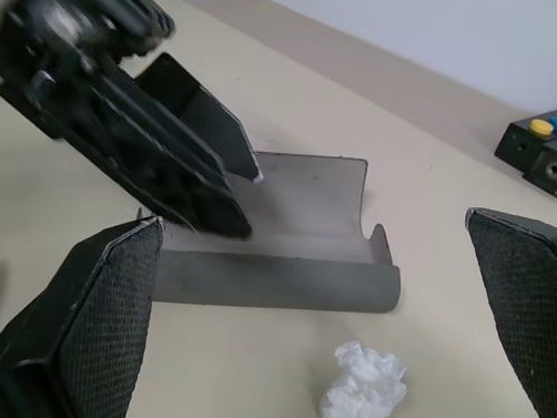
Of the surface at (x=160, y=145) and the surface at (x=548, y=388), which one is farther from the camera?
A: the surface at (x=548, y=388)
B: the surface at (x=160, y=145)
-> B
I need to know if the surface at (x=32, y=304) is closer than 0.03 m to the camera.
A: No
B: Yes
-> A
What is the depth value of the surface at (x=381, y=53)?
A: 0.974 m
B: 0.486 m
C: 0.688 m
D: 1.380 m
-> C
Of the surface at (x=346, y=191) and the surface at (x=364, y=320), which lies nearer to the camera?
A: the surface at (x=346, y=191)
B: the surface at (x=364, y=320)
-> B
